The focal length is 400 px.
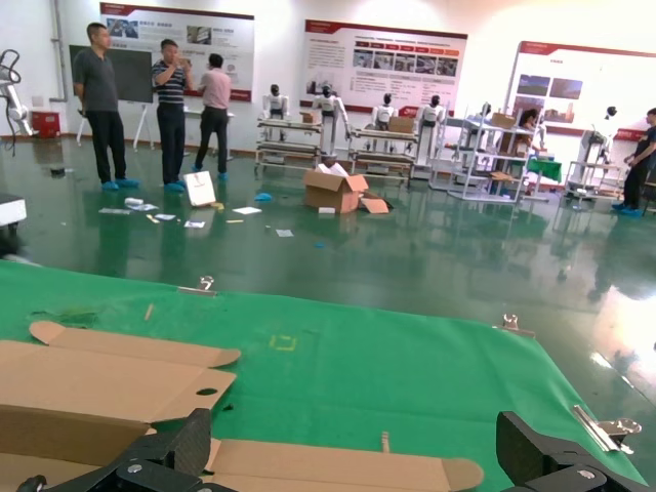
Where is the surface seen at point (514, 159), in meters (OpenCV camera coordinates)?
(2.352, -1.143, 5.112)

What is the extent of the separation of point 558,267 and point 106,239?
3669 mm

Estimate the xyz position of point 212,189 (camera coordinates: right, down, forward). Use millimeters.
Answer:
(-1274, -646, 4354)

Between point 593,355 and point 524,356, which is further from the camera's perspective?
point 593,355

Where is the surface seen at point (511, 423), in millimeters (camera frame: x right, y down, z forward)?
(64, 61, 140)

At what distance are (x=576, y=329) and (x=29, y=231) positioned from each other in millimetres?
3938

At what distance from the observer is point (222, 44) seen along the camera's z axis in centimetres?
558.6

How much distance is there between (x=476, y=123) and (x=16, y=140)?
665.3 cm

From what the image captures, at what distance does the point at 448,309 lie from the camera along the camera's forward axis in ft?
8.333

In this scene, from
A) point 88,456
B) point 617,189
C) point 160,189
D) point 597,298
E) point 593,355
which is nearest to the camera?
point 88,456

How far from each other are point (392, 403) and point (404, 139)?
535.6 cm

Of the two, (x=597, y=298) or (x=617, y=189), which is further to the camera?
(x=617, y=189)

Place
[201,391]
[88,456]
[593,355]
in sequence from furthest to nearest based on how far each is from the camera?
[593,355], [201,391], [88,456]

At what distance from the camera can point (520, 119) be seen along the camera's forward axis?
16.806 feet

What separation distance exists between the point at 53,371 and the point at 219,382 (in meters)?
0.205

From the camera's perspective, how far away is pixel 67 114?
6052 mm

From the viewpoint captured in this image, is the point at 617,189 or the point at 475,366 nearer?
the point at 475,366

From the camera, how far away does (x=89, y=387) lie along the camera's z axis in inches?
18.32

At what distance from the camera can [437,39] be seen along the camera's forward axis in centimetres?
534.1

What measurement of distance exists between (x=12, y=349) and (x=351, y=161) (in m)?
5.387

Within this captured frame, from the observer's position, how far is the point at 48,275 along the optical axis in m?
0.788

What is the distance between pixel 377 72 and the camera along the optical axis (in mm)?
5558

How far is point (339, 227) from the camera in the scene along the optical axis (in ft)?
12.966
